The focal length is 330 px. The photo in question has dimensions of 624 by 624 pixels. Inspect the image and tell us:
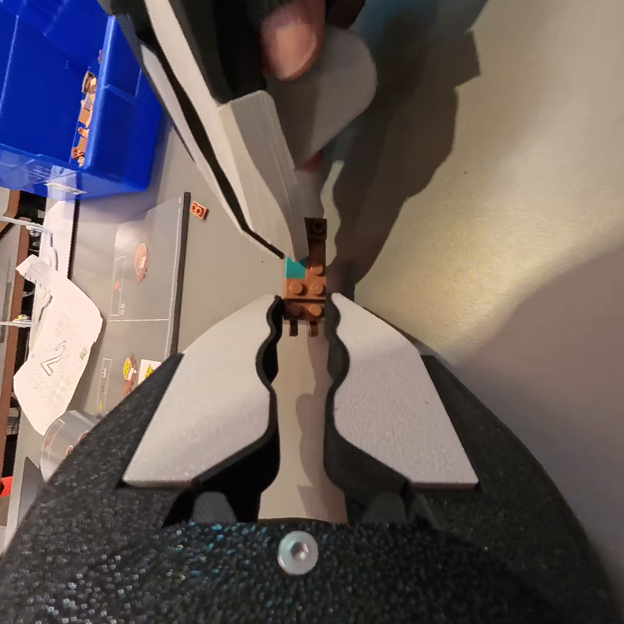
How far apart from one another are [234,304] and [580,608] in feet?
0.588

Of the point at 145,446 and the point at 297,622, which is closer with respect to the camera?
the point at 297,622

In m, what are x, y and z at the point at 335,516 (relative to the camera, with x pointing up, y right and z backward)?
(-0.086, 0.009, -0.136)

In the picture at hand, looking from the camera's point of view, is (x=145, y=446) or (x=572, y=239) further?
(x=572, y=239)

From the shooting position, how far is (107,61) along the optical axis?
0.243 meters

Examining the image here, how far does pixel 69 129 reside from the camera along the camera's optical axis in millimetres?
450

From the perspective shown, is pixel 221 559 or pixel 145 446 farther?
pixel 145 446

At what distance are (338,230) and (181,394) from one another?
0.105 metres

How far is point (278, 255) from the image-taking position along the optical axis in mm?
144

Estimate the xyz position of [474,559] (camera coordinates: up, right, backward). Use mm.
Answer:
(-36, 23, -48)

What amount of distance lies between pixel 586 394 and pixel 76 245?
498 millimetres

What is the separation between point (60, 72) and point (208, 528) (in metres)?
0.600

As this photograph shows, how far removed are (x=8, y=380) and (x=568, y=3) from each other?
178.2 centimetres

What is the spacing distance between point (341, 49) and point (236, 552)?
134 mm

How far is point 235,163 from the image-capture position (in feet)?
0.331

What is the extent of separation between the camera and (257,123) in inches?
3.75

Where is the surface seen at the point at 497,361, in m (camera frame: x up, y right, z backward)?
(-0.016, 0.059, -0.108)

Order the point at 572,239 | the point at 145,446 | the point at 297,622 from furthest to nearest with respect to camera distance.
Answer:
1. the point at 572,239
2. the point at 145,446
3. the point at 297,622

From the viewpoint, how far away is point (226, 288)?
0.205 meters

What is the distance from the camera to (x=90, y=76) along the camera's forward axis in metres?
0.427

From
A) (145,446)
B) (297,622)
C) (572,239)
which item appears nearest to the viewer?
(297,622)

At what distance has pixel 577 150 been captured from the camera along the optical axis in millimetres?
103

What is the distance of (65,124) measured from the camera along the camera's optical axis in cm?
44.6
